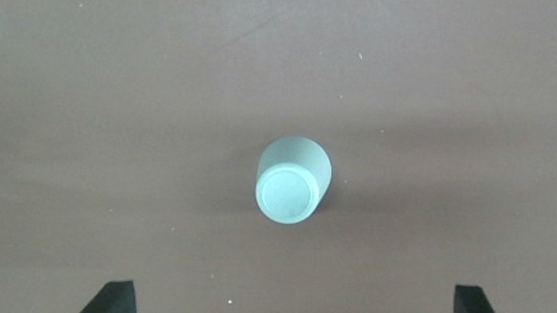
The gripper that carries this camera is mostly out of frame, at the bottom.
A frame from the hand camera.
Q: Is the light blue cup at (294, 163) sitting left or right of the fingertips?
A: left
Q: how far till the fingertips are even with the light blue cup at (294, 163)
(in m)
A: 0.309 m
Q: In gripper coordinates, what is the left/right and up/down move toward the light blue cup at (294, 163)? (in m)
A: left 0.023 m; down 0.030 m
